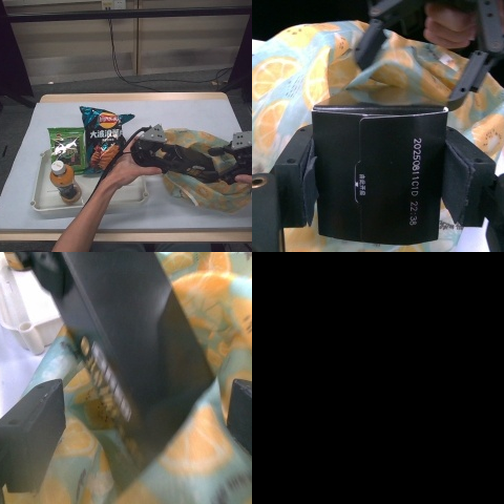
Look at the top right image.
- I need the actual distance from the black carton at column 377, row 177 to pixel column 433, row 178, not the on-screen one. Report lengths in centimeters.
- Close to 2.1 centimetres.
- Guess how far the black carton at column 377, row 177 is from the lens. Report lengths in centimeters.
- 8.6 centimetres.
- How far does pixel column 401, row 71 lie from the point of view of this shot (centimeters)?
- About 18.3 centimetres from the camera.
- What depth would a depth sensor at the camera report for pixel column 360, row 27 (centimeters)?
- Close to 19.5 centimetres.
